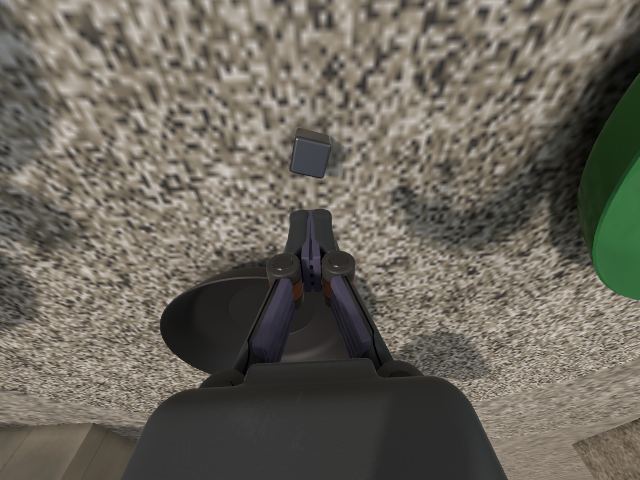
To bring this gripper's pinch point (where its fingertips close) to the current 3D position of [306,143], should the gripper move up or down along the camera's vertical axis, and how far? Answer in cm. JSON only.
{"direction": "up", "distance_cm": 12.3}

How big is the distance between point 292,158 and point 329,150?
5.0 cm

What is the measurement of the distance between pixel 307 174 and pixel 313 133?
57 millimetres

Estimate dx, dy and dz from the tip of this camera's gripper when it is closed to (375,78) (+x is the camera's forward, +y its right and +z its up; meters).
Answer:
(0.163, 0.076, 0.207)

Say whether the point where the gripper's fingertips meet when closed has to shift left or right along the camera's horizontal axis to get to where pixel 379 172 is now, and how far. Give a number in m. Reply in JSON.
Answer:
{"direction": "right", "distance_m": 0.101}

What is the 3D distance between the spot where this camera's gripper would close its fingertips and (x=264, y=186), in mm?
279

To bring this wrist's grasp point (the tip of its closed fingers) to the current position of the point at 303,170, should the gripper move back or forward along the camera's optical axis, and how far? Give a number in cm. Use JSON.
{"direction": "forward", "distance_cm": 18.4}

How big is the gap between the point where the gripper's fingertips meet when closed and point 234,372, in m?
0.082

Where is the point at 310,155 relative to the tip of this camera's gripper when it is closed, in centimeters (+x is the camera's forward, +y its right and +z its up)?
(17.2, -0.8, 11.1)

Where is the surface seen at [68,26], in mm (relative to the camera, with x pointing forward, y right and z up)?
(261, -281, 238)

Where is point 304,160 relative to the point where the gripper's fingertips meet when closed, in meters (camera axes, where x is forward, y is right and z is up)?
(0.175, -0.016, 0.106)

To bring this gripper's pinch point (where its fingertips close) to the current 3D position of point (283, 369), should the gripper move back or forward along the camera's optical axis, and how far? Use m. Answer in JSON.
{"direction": "back", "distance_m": 0.078}

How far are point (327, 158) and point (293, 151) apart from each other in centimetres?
4.6

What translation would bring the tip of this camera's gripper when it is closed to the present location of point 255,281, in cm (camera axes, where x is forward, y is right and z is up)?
(37.0, -13.5, -9.1)

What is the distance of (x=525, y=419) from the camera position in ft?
4.213

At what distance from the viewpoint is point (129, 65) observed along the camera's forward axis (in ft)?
0.930

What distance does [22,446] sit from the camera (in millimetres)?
1021

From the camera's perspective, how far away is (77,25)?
0.260m

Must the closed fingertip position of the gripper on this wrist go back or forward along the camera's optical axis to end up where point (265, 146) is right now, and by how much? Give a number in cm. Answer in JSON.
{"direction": "forward", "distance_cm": 21.1}

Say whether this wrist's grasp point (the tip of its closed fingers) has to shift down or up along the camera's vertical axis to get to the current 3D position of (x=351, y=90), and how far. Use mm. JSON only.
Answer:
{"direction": "up", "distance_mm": 196}
